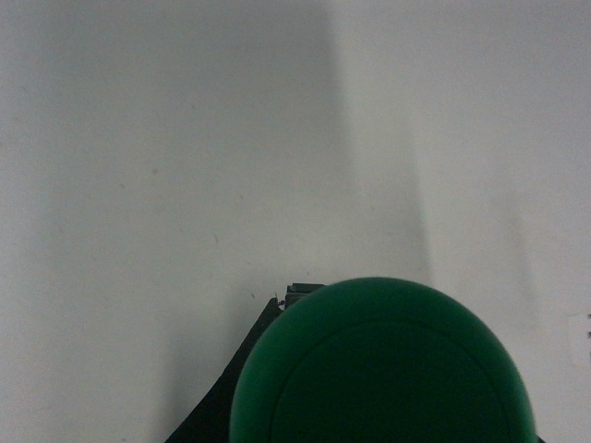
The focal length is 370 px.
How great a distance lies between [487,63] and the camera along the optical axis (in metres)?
0.163

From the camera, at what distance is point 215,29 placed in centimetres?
16.1

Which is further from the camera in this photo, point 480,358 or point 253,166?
point 253,166

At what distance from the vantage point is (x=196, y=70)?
6.12 inches

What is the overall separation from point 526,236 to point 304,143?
0.095 m

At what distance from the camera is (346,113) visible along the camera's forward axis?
15.3cm

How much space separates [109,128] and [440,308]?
0.143 meters

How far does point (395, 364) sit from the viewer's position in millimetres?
60

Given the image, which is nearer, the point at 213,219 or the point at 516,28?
the point at 213,219

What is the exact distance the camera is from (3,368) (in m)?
0.126

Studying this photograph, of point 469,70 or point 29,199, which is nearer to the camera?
point 29,199

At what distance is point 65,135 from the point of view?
147mm

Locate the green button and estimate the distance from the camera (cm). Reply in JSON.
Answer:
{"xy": [383, 364], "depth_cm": 6.1}

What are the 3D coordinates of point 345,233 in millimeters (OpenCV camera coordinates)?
(17, 2, 140)

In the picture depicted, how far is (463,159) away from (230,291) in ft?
0.350

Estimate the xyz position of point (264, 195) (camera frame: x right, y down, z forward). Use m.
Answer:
(-0.015, -0.013, 0.143)

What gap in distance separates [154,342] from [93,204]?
5.8 cm

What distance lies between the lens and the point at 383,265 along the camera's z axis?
13.8 centimetres
